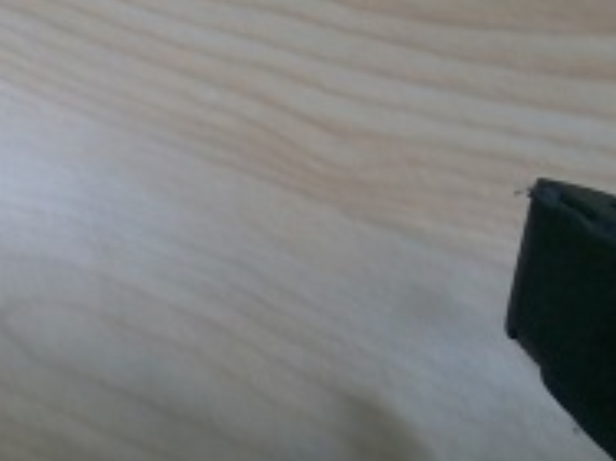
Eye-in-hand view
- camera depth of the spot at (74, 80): 5.9 in
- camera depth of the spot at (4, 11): 6.2 in
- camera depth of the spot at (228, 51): 6.4 in
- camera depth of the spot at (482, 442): 5.0 in
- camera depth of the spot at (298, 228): 5.6 in
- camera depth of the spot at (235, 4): 6.7 in
